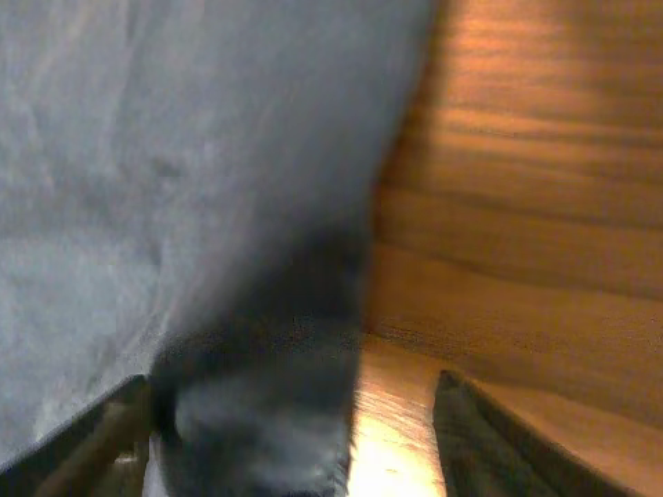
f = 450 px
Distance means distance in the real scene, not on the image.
- est. distance point (449, 169) to point (274, 188): 4.7cm
- est. distance point (227, 93) to point (442, 232): 7.3cm
- est. distance point (630, 427) to point (281, 421): 8.4cm
- point (449, 169) range from camera: 12.0cm
- deeper of point (442, 232) and point (31, 235): Point (31, 235)
- point (227, 93) distance from viewpoint: 12.8cm
- point (630, 427) distance to camera: 11.0cm
